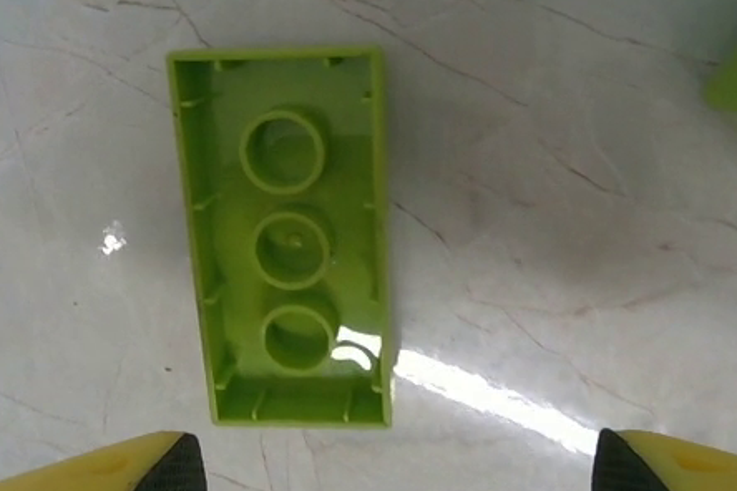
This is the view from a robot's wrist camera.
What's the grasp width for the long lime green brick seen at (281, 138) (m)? About 0.032 meters
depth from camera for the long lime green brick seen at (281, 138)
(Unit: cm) About 10.8 centimeters
